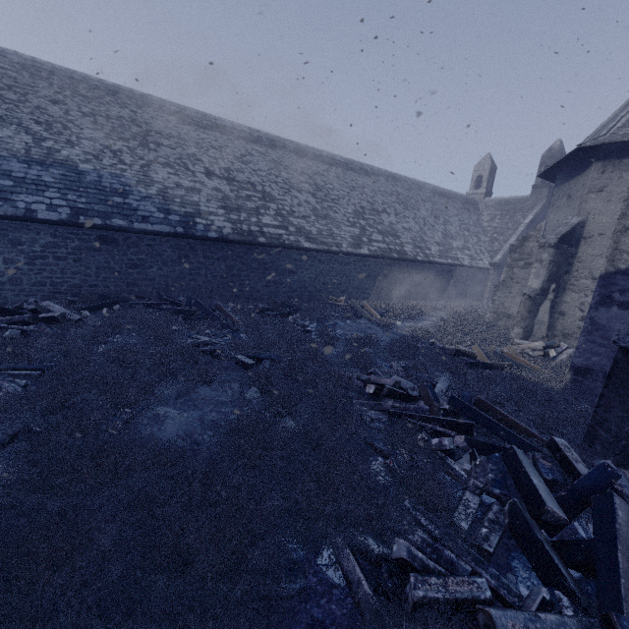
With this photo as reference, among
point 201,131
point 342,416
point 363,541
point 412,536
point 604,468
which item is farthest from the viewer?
point 201,131

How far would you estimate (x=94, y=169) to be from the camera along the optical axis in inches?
438

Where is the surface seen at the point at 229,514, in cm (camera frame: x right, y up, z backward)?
(-85, -199, -314)

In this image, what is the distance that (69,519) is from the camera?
2850 millimetres

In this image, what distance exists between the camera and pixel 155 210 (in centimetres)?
1138

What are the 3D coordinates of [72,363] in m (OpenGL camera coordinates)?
(-4.59, -0.92, -5.96)

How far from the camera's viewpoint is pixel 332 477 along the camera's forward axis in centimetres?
366

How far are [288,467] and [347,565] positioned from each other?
1345mm

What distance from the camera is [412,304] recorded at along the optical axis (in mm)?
16828

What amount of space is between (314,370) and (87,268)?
855 cm

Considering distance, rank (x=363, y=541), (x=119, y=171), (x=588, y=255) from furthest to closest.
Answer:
(x=119, y=171)
(x=588, y=255)
(x=363, y=541)

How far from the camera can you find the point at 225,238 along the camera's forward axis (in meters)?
12.2

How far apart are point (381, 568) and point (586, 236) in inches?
507

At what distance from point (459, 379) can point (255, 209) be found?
1078 cm

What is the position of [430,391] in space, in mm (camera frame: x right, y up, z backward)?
(2154, -1427, -5816)

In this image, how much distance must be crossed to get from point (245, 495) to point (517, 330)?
1194 centimetres

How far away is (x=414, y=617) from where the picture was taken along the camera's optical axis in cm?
260

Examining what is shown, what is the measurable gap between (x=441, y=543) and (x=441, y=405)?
268cm

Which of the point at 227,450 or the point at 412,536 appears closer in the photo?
the point at 412,536

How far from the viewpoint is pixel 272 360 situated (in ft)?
25.4

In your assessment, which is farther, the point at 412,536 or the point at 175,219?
the point at 175,219

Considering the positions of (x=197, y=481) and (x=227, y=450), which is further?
(x=227, y=450)

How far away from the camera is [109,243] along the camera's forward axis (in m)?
10.4
